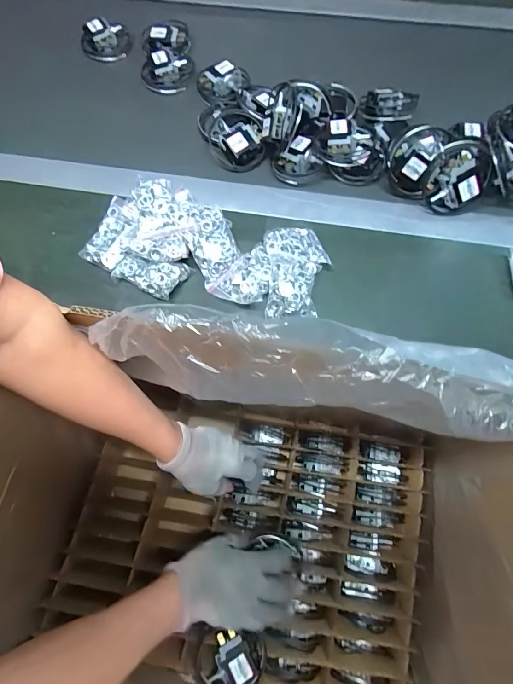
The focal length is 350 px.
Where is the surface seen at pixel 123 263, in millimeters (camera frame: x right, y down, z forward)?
(-166, -97, 437)

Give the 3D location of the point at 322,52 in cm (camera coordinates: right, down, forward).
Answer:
(13.5, -59.0, 71.4)

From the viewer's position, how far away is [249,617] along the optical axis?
1.253 feet

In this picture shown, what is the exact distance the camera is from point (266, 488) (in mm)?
521

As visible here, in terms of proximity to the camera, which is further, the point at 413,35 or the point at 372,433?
the point at 413,35

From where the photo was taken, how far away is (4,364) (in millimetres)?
261

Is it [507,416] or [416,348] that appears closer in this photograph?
[416,348]

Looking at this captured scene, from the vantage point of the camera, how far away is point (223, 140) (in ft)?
1.605

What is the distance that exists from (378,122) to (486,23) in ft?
1.220

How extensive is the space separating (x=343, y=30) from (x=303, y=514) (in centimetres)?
84.5

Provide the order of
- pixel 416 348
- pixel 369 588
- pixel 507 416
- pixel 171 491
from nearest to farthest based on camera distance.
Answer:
pixel 416 348 → pixel 507 416 → pixel 369 588 → pixel 171 491

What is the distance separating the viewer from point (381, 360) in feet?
0.732

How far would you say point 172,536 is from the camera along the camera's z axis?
54.7 cm

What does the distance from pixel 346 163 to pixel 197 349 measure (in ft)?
1.126

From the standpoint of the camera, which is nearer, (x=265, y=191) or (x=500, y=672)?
(x=500, y=672)

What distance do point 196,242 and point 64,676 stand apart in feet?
1.352

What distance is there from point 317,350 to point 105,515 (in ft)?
1.550

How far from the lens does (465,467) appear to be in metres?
0.397

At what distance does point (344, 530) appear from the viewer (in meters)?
0.493

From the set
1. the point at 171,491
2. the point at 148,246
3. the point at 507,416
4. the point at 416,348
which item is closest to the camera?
the point at 416,348

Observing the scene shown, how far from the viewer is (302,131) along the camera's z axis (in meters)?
0.497

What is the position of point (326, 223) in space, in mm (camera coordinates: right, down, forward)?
(93, -159, 468)

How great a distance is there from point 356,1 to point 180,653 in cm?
104.9
